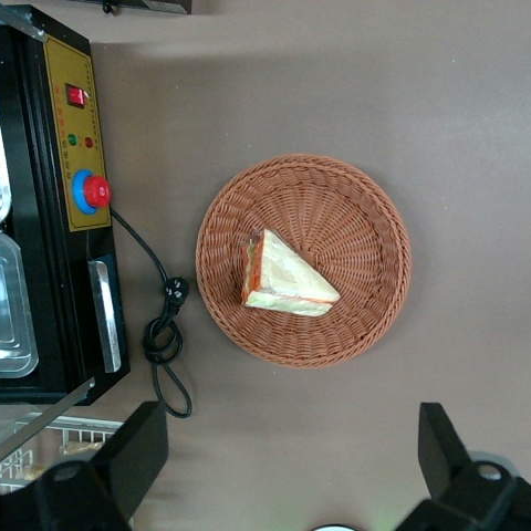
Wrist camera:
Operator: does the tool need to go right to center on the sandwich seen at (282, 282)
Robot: No
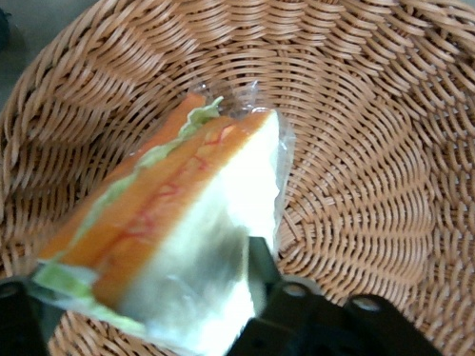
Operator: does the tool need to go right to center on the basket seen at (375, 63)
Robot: Yes
